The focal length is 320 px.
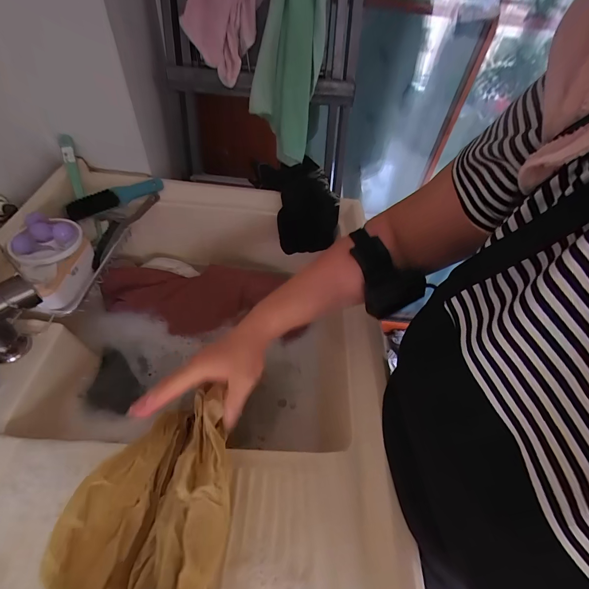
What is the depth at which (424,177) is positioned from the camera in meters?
0.978

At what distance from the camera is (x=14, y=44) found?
1.881 ft

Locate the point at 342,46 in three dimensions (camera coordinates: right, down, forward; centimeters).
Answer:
(8.6, -44.2, 57.8)

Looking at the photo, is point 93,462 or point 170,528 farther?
point 93,462

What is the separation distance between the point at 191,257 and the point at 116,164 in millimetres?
456

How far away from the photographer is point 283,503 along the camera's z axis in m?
0.341

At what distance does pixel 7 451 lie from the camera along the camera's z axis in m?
0.358

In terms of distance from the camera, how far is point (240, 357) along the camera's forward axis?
346 millimetres

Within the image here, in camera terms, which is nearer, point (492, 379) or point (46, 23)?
point (492, 379)

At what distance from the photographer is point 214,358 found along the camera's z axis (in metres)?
0.345

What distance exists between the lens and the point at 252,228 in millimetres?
654

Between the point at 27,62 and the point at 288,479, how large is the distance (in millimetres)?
852

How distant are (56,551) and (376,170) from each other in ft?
5.680

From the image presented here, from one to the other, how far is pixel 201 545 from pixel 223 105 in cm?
71.4

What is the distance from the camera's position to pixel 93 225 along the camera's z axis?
58.9 cm

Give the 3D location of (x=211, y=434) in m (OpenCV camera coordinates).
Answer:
(-0.086, 0.146, 0.335)

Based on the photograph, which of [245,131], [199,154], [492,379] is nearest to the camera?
[492,379]

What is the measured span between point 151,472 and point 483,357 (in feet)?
1.052

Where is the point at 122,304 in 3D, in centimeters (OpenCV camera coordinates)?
(-31.9, 1.8, 59.9)

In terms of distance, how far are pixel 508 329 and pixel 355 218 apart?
1.610 ft

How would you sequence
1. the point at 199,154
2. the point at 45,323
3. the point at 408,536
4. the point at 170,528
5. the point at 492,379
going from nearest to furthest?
the point at 492,379 < the point at 170,528 < the point at 408,536 < the point at 45,323 < the point at 199,154

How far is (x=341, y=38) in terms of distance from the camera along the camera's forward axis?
0.573m
